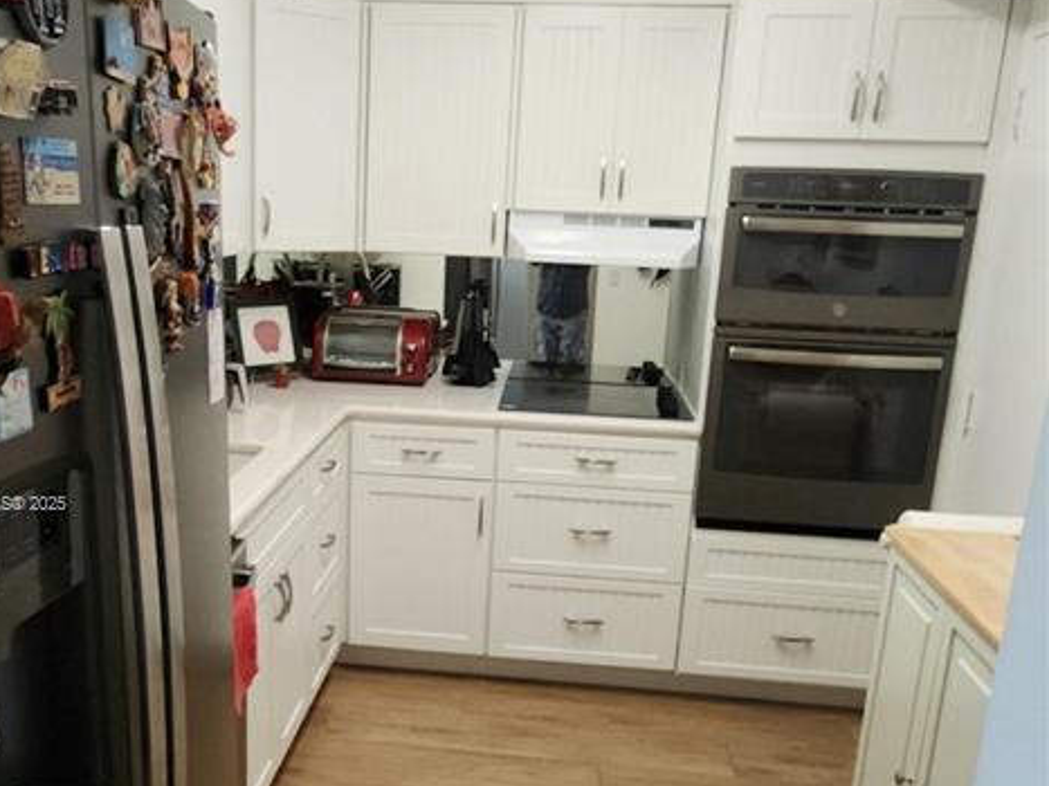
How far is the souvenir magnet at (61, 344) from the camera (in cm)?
94.8
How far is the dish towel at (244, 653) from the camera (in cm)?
191.7
